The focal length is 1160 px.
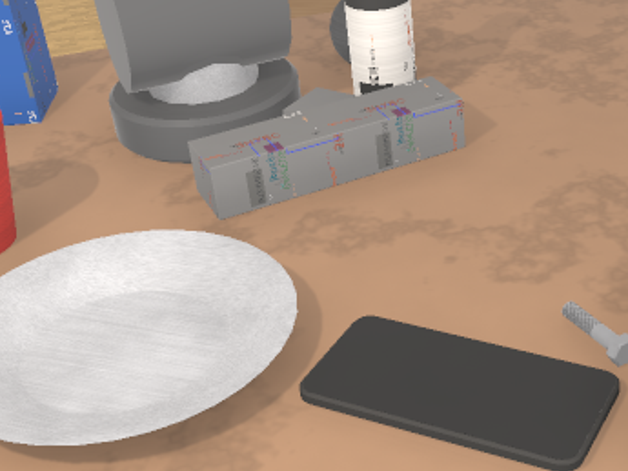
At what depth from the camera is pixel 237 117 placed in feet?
2.78

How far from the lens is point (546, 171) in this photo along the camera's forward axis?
794 millimetres

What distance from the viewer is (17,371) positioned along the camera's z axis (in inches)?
26.04

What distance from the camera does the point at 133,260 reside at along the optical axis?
732 mm
